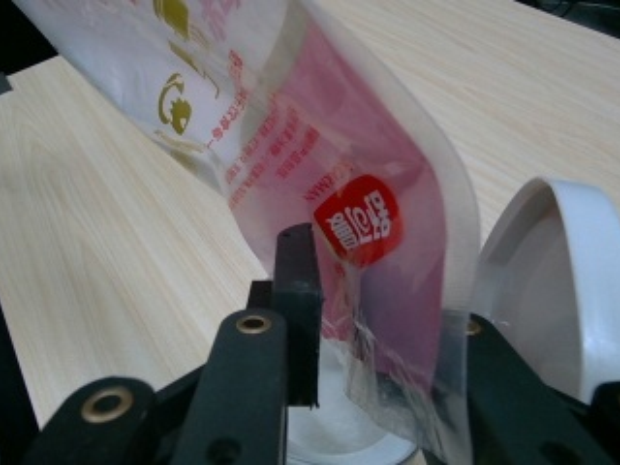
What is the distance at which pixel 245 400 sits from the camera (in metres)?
0.056

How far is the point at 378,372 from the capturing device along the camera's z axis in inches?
3.27

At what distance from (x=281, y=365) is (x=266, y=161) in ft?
0.208

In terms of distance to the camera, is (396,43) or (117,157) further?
(396,43)

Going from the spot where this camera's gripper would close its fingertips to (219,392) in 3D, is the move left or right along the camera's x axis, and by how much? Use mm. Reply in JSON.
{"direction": "left", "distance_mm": 18}

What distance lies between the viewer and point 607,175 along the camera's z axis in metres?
0.330

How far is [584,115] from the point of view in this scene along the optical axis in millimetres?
371

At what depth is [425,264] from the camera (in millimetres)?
65

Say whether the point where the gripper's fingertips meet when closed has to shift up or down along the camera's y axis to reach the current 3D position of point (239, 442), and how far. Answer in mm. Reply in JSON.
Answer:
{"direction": "down", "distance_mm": 18}

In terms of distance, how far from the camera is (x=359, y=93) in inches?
2.81

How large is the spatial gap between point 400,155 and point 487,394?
37 mm

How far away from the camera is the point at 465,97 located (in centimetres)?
39.6

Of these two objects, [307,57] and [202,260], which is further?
[202,260]

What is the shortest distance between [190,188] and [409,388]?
0.310 metres

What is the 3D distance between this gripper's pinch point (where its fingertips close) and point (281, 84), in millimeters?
46

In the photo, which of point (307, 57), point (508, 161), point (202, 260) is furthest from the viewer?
point (508, 161)

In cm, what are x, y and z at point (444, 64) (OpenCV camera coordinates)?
(13.6, -17.0, 43.0)

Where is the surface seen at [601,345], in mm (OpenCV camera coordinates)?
(52, 20, 76)

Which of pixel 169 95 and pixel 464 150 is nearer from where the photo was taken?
pixel 169 95

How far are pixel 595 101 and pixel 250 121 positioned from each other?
0.384 m

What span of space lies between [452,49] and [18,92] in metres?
0.479

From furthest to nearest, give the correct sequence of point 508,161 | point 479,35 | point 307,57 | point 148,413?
point 479,35 → point 508,161 → point 307,57 → point 148,413

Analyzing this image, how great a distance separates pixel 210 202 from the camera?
1.122ft

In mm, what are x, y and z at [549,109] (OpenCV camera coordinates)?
(213, -109, 378)

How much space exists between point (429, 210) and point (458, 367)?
0.075ft

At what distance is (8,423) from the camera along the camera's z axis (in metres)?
0.355

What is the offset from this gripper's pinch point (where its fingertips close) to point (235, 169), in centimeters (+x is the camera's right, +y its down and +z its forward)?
(-3.1, -2.8, 3.1)
